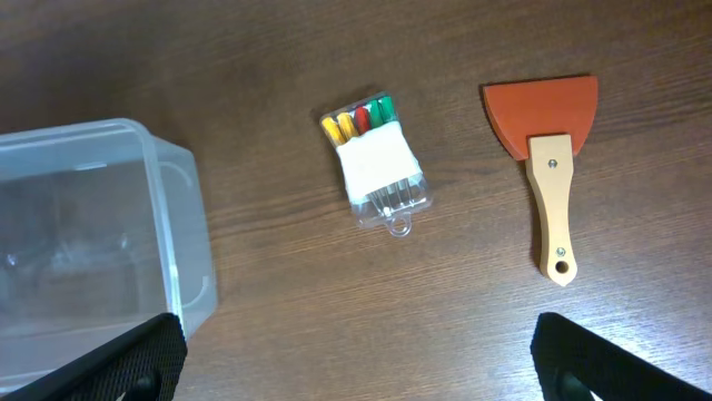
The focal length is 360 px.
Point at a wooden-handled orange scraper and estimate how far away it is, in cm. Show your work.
Location: (540, 110)
Endpoints: (539, 81), (559, 283)
Apparent size = sqrt((559 - 539)^2 + (283 - 81)^2) = 203 px
True size: about 18.0 cm
Distance = focal length * true size / apparent size = 360 * 18.0 / 203 = 31.9 cm
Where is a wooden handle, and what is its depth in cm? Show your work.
Location: (550, 162)
Endpoints: (548, 136), (554, 281)
Apparent size = sqrt((554 - 548)^2 + (281 - 136)^2) = 145 px
True size: about 12.5 cm
Distance = focal length * true size / apparent size = 360 * 12.5 / 145 = 31.0 cm
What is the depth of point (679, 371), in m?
0.307
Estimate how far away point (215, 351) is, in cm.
35.6
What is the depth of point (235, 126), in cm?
36.5
